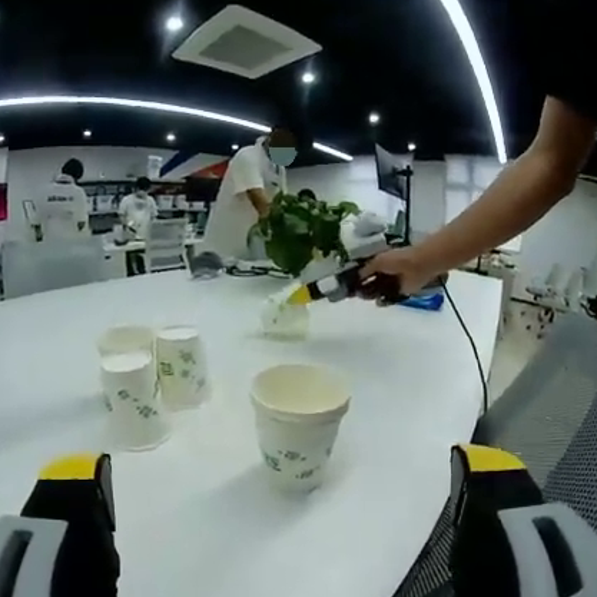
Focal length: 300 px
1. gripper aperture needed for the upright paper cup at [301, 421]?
5.8 centimeters
